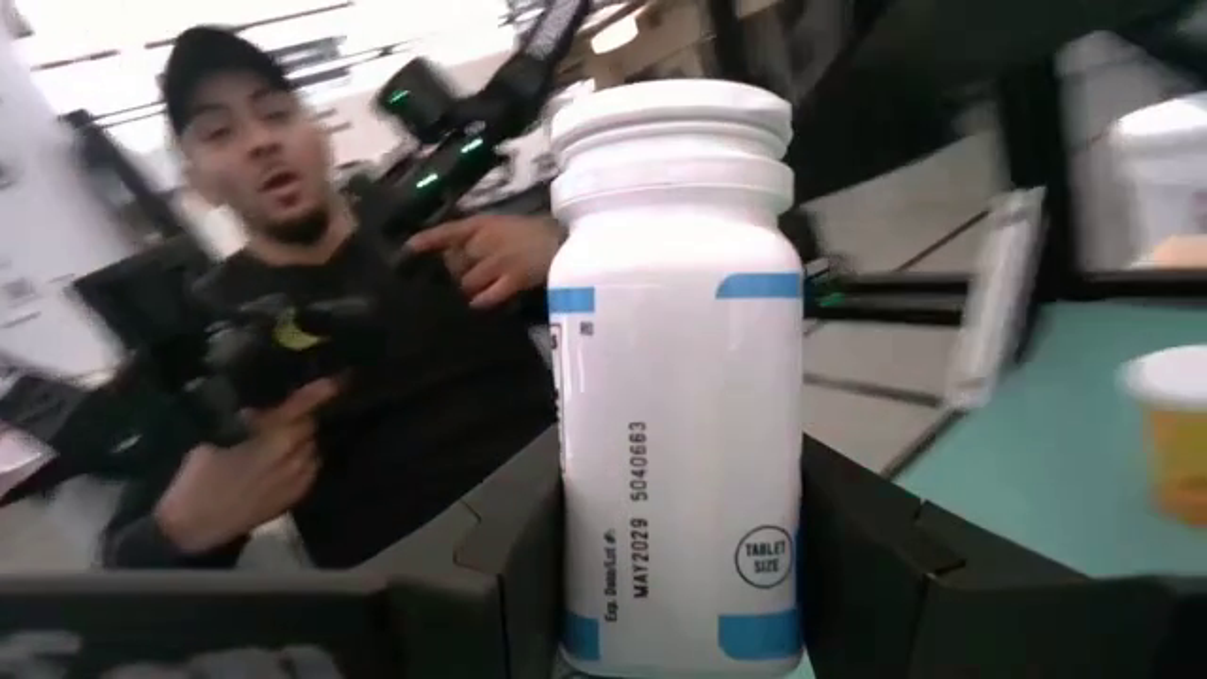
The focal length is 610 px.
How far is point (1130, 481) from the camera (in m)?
0.283
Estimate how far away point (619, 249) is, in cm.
8.2
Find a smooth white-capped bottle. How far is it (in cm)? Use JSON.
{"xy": [676, 300], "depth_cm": 7.9}
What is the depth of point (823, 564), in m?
0.080
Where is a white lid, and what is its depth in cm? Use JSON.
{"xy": [1166, 374], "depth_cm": 24.9}
